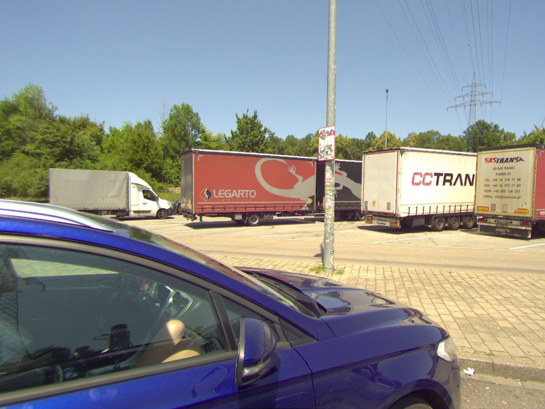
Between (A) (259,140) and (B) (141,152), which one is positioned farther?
(A) (259,140)

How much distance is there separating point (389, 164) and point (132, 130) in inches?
1250

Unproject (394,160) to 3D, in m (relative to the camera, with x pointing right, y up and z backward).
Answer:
(5.67, 1.98, -15.34)

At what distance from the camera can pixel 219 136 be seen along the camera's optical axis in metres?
45.8

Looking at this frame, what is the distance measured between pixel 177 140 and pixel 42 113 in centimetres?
1692

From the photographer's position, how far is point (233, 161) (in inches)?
726

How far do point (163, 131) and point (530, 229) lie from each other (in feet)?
136

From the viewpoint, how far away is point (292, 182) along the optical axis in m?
20.3

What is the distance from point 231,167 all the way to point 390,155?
8283 mm

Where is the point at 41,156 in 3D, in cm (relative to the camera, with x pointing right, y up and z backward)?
(-2403, 480, -3597)

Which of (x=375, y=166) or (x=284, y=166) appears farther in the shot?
(x=284, y=166)

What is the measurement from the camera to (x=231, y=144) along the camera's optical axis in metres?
44.2

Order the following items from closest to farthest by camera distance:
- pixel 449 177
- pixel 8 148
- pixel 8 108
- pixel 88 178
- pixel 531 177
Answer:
pixel 531 177 → pixel 449 177 → pixel 88 178 → pixel 8 148 → pixel 8 108

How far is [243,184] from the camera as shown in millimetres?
18840

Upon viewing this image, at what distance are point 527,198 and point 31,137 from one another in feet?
167

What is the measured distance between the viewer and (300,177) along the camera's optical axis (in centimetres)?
2058

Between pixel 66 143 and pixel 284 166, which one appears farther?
pixel 66 143

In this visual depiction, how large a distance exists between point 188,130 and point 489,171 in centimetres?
3385

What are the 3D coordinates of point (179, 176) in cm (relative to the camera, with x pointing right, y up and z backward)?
(-534, 155, -1955)

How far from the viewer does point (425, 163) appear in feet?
54.1

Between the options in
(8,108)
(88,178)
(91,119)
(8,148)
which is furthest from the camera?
(91,119)

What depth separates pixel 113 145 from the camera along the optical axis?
44.6 metres

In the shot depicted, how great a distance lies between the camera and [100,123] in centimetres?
4738
